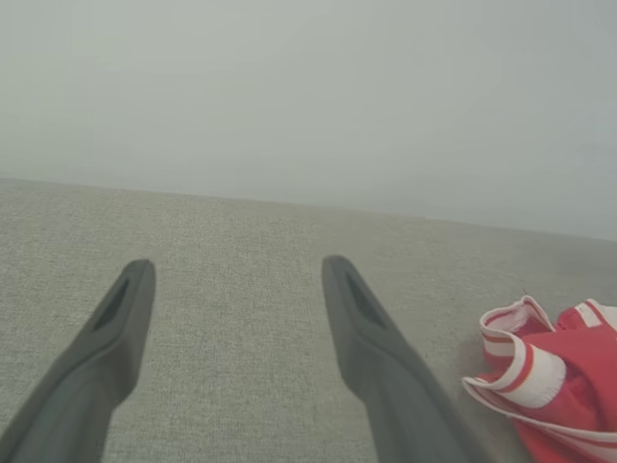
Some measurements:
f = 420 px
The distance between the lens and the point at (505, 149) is 25.2 inches.
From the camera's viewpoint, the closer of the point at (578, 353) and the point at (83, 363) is the point at (83, 363).
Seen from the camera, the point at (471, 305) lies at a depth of 12.8 inches.
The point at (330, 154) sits 23.5 inches from the camera.
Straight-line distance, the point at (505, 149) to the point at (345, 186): 9.2 inches.
